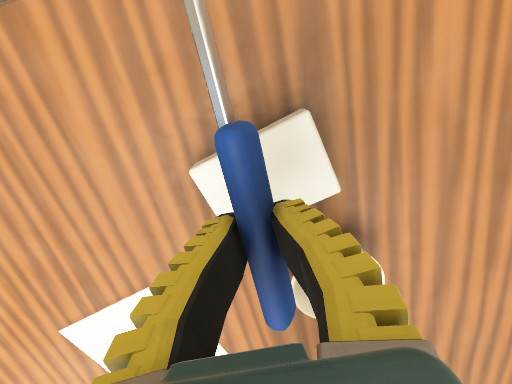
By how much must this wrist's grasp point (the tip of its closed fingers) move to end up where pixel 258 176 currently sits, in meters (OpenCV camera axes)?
(0.000, -0.031, -0.021)

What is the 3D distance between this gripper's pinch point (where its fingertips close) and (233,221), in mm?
18

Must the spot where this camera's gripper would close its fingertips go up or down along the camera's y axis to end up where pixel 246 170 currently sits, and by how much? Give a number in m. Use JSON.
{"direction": "up", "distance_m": 0.033}

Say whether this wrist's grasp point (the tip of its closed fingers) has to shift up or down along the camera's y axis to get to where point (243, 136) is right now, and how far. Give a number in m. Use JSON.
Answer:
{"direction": "up", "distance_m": 0.048}

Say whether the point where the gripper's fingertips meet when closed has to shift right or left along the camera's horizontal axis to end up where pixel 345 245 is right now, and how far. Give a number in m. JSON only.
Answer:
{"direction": "right", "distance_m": 0.030}

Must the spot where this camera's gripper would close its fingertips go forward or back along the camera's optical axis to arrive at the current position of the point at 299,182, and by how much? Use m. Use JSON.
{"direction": "forward", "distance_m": 0.101}

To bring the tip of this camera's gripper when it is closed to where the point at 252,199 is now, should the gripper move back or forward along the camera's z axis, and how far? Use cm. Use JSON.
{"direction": "back", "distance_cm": 2.2}

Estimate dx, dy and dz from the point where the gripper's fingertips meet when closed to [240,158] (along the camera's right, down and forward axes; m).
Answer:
(-0.009, -0.038, -0.029)

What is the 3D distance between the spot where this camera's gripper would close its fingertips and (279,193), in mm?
110

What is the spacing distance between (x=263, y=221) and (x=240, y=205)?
0.015m

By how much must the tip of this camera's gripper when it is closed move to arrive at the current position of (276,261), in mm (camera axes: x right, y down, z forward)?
(10, 15, -5)

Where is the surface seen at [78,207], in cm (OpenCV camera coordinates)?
(-21.2, 1.9, 28.7)

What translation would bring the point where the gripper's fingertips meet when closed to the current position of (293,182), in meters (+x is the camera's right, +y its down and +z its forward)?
(0.036, -0.033, 0.101)

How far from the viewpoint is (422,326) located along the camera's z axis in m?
0.354

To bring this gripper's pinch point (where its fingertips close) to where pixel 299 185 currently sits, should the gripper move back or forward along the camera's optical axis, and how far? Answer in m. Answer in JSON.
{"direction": "forward", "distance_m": 0.102}

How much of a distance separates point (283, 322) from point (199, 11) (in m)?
0.164

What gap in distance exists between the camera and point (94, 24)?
0.216 metres

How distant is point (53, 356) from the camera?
0.390 metres

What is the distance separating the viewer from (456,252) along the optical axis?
0.997 feet
